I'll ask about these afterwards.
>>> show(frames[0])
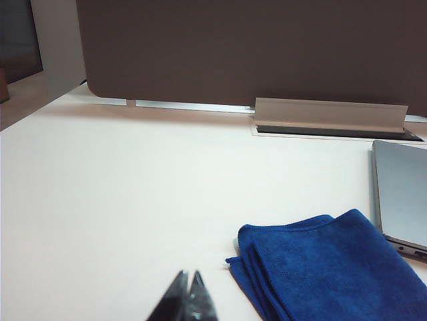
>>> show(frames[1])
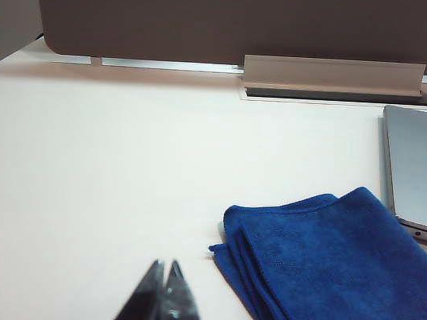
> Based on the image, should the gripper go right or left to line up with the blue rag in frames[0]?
right
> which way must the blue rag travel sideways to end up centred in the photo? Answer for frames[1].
left
